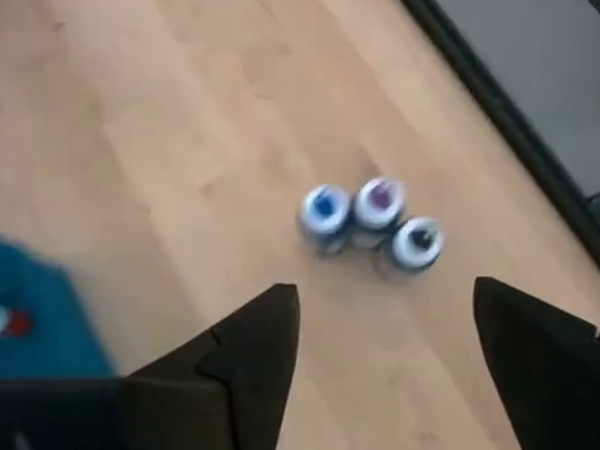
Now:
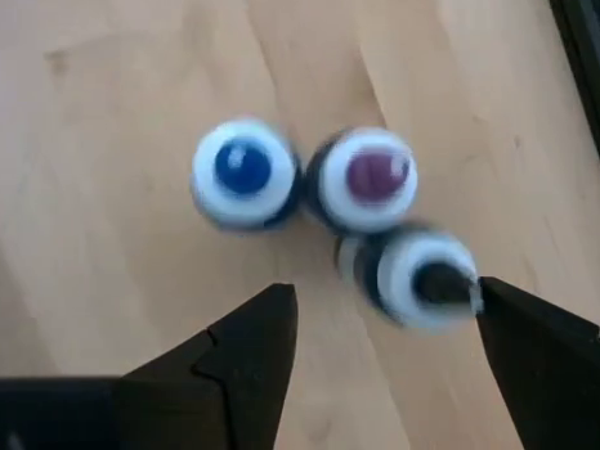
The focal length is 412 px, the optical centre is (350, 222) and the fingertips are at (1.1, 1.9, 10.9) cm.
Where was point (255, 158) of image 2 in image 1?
[329, 200]
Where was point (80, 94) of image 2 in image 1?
[219, 203]
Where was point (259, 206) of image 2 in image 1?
[333, 223]
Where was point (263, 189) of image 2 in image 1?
[334, 214]
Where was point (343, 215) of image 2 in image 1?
[371, 219]
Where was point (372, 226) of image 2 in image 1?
[386, 221]
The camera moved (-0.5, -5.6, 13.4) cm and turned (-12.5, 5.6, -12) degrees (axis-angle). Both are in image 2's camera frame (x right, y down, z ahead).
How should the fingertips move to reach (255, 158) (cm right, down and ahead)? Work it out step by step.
Match in image 1: (329, 200)
Lens distortion: small
Corrected for the turn = (329, 200) rotated by (12.5, -5.6, 12) degrees = (302, 99)
Shift in y = 99 − 158 = -59 px
Pixels from centre = 99 − 222 = -123 px
Depth = (focal length × move down − pixels from centre × move ahead) / shift = (412 × (-5.6) − (-123) × 13.4) / (-59) = (-2307.2 − (-1648.2)) / (-59) = -659 / (-59) = 11.2 cm
Right of the camera = (x − centre x) × depth / focal length = (255 − 350) × 11.2 / 412 = -2.6 cm
Down from the camera = (y − centre y) × depth / focal length = (158 − 222) × 11.2 / 412 = -1.7 cm
Offset = (right, down, depth) − fingertips = (-2.6, -1.7, 11.2) − (1.1, 1.9, 10.9) = (-3.7, -3.6, 0.3) cm
Between the fingers? no
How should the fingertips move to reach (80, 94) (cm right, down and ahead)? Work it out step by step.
Match in image 1: (219, 203)
Lens distortion: small
Corrected for the turn = (219, 203) rotated by (12.5, -5.6, 12) degrees = (184, 75)
Shift in x = 184 − 80 = 104 px
Pixels from centre = 184 − 350 = -166 px
Depth = (focal length × move right − pixels from centre × move ahead) / shift = (412 × (-0.5) − (-166) × 13.4) / 104 = (-206 − (-2224.4)) / 104 = 2018.4 / 104 = 19.4 cm
Right of the camera ≈ -12.9 cm
Down from the camera ≈ -6.1 cm
Offset = (right, down, depth) − fingertips = (-12.9, -6.1, 19.4) − (1.1, 1.9, 10.9) = (-14.0, -8.0, 8.5) cm
Between the fingers? no
